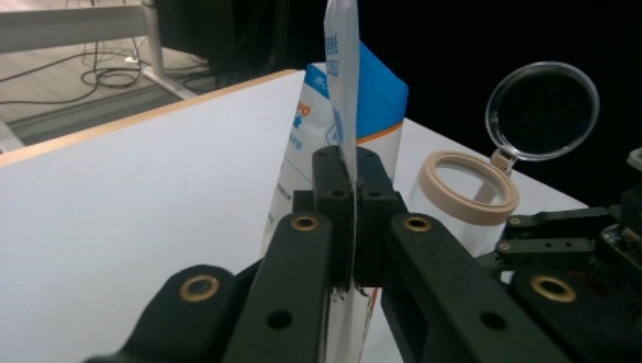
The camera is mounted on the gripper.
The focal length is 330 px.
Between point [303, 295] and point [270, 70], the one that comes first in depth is point [303, 295].
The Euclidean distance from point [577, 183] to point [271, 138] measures 113.9 centimetres.
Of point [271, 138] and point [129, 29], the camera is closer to point [271, 138].
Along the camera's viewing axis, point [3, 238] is 25.8 centimetres out.
